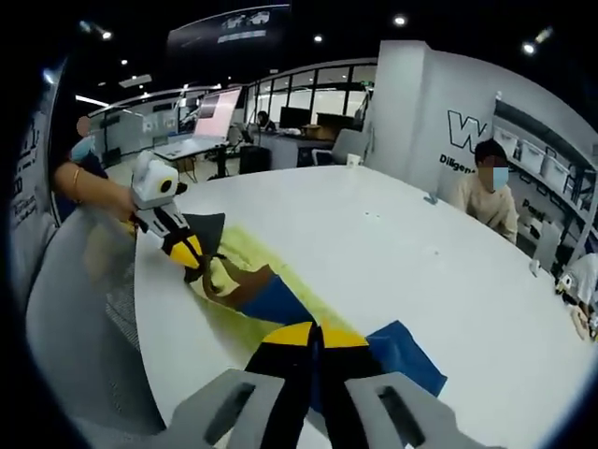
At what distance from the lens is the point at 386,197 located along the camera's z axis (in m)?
0.704

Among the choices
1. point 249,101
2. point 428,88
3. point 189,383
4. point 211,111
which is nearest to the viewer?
point 189,383

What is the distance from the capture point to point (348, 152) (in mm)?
2296

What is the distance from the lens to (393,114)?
2095 millimetres

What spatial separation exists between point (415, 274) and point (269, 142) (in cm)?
271.2

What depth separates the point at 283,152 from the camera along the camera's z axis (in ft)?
7.863

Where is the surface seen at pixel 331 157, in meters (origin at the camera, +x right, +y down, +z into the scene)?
(0.284, -0.973, 2.385)

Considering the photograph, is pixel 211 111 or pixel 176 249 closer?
pixel 176 249

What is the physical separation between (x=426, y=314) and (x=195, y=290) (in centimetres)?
36.6

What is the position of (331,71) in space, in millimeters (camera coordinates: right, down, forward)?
(483, -3529, 3213)

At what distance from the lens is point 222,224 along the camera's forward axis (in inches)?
16.12

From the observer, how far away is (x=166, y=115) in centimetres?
394.8

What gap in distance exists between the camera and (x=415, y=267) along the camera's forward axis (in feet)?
1.205

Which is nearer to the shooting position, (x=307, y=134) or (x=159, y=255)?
(x=159, y=255)

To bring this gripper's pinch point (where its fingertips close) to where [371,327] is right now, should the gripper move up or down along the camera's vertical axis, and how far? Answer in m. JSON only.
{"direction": "down", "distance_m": 0.076}

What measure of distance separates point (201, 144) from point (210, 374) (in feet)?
2.619

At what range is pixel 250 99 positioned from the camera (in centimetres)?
507.0

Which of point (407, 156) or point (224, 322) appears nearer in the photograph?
point (224, 322)

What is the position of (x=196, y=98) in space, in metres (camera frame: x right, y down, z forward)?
(-3.368, -4.058, 4.184)

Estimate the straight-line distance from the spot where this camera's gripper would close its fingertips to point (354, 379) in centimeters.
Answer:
6.8

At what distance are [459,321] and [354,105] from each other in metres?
3.999

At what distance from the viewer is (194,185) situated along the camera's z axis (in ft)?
2.018

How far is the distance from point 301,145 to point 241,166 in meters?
1.012

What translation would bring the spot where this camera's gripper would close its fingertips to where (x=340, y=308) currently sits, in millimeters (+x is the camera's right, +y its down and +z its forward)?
(35, 52, 144)

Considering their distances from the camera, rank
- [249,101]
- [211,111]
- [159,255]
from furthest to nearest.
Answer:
[249,101] → [211,111] → [159,255]

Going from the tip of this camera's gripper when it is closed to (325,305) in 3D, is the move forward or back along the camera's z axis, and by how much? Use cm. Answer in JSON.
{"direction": "forward", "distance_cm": 14.3}

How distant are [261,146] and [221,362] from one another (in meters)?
3.010
